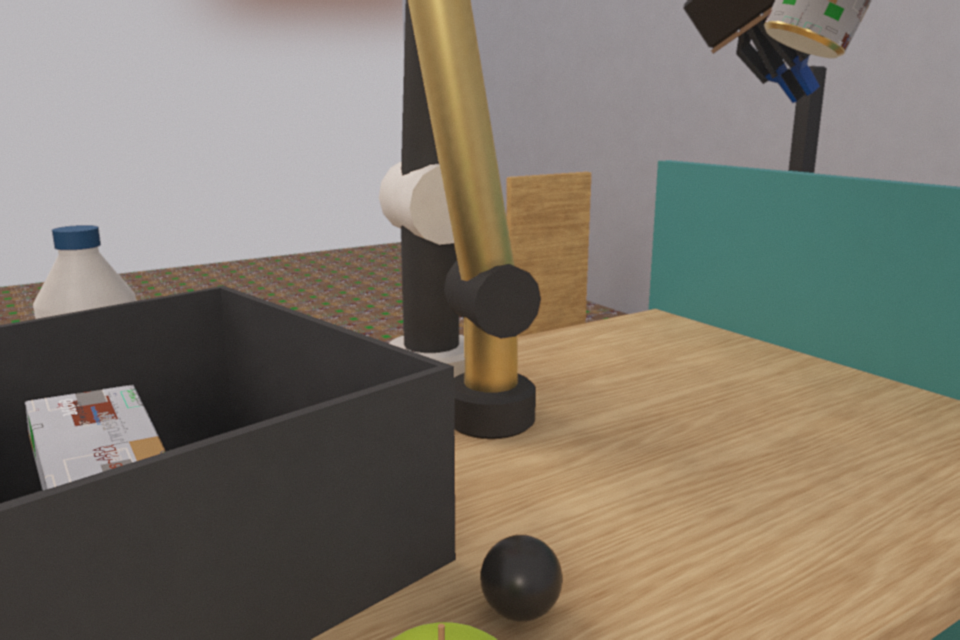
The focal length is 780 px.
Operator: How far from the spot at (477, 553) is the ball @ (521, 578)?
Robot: Roughly 0.083 m in a straight line.
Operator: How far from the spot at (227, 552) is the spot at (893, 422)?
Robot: Roughly 0.547 m in a straight line.
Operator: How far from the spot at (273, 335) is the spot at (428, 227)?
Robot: Roughly 0.178 m in a straight line.
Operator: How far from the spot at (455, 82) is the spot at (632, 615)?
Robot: Roughly 0.358 m in a straight line.
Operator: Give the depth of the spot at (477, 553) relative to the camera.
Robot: Depth: 0.463 m.
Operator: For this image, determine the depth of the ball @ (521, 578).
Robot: The depth is 0.383 m.
